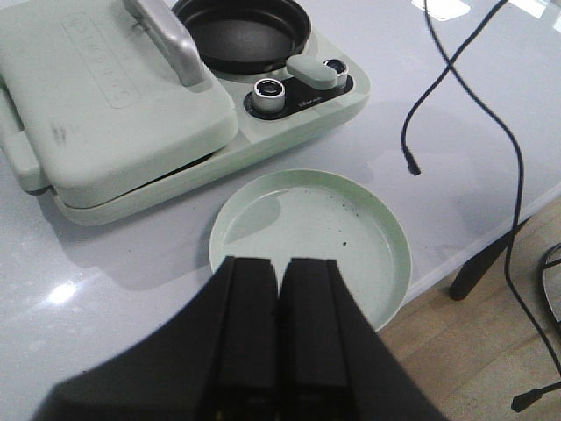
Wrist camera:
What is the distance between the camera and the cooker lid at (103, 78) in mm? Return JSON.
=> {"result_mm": 384}
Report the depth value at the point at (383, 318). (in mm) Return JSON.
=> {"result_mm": 362}
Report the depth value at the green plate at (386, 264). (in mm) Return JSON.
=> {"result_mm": 407}
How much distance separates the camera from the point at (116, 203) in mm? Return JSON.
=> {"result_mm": 363}
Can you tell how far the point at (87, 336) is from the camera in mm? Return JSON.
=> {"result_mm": 350}
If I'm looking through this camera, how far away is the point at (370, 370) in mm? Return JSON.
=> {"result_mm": 74}
